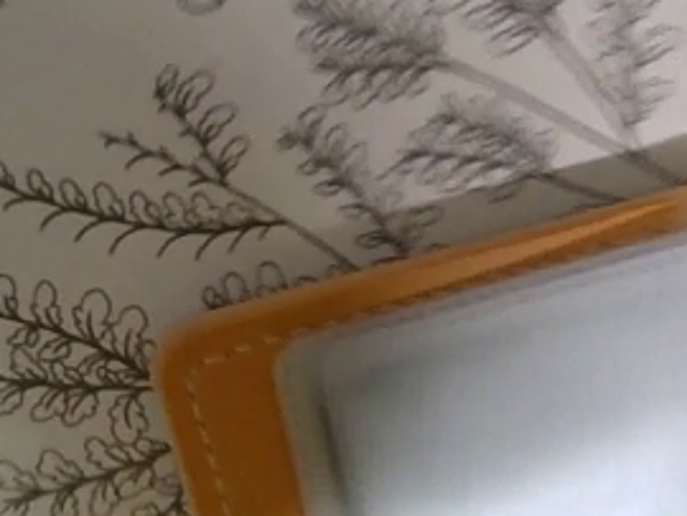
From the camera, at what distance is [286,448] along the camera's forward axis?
103 mm

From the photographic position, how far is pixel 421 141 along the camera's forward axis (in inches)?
4.10

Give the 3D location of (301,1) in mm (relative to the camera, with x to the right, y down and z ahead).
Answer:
(-4, -24, 97)

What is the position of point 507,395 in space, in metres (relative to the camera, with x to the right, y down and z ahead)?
(0.018, 0.015, 0.106)

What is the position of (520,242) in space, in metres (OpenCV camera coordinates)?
(0.019, -0.002, 0.107)

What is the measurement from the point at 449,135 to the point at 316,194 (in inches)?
0.60

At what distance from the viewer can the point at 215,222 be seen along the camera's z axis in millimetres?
101

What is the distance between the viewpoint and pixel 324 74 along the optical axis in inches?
3.92

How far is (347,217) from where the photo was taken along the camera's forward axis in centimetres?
10.4

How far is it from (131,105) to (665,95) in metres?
0.058

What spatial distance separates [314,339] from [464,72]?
31mm

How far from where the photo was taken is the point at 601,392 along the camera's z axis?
0.109 meters

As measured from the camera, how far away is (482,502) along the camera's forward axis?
107mm

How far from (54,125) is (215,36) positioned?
0.054 ft

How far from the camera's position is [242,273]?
0.103 meters

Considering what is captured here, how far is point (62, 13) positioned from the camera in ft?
0.303

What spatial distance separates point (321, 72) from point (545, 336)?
0.119ft
